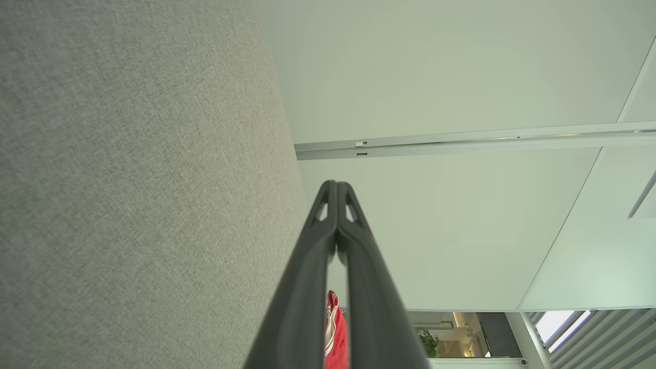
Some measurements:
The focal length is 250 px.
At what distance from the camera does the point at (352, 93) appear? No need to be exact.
That's 27 in.

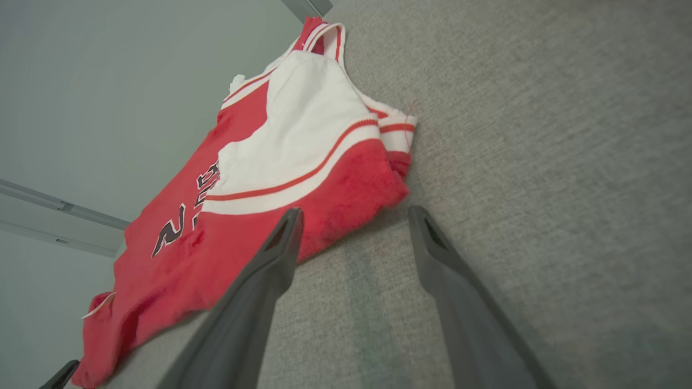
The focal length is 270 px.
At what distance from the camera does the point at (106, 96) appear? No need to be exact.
That's 20 in.

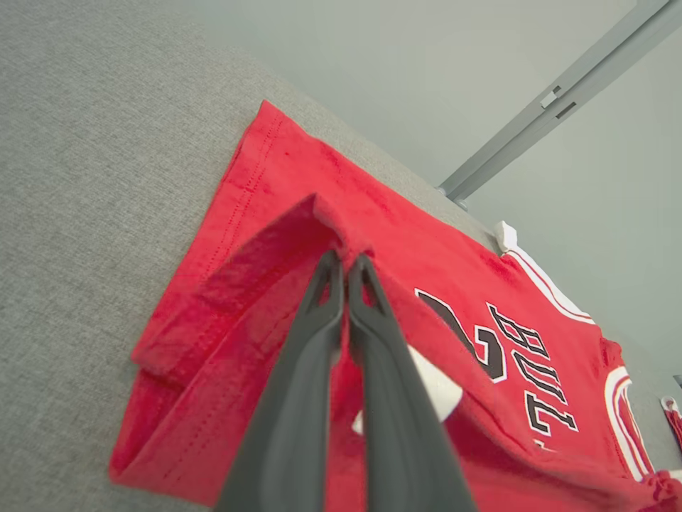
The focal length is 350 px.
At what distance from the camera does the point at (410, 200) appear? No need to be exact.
That's 12 in.

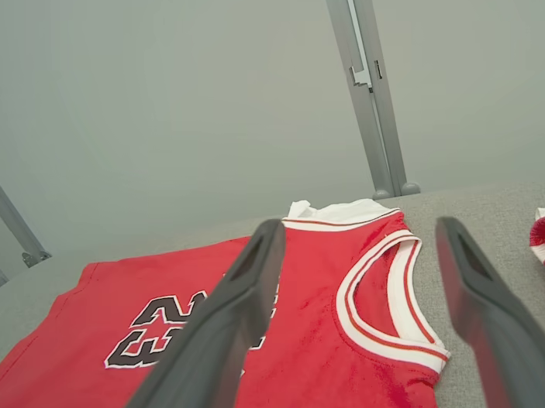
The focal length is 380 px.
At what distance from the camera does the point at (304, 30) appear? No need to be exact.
That's 23 in.

